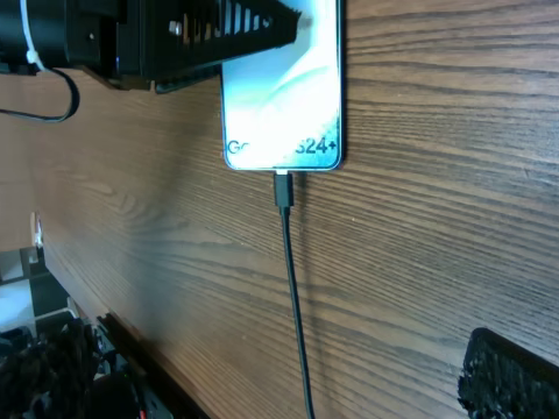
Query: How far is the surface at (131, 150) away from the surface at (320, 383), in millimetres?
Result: About 321 mm.
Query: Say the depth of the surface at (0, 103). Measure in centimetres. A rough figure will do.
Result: The depth is 78 cm.
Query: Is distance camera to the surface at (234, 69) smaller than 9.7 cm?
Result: No.
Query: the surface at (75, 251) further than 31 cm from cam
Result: Yes.
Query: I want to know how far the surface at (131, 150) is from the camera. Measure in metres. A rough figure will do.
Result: Its depth is about 0.43 m.
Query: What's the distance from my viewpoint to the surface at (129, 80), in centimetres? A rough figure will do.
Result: Looks like 18 cm.
